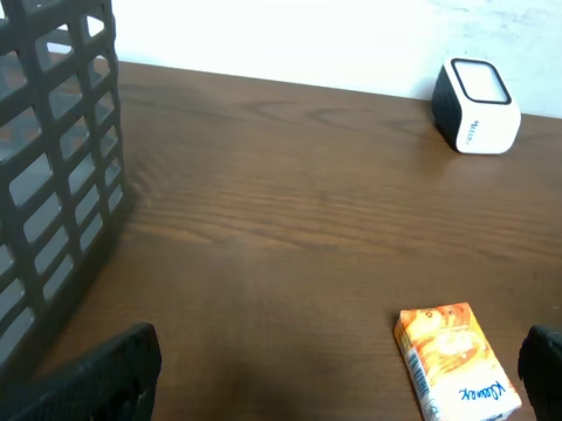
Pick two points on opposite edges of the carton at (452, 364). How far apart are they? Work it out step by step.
Actual span ≈ 5.9 cm
Opposite edges: (410, 379), (493, 351)
Span in pixels = sqrt((493 - 410)^2 + (379 - 351)^2) = 88 px
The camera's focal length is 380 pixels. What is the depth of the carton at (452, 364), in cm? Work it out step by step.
Depth = focal length * actual span / span in pixels = 380 * 5.9 / 88 = 25.5 cm
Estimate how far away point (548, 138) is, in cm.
60.8
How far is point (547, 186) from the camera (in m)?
0.488
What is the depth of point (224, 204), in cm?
35.5
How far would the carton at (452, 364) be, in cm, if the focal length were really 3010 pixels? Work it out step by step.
Depth = focal length * actual span / span in pixels = 3010 * 5.9 / 88 = 201.8 cm
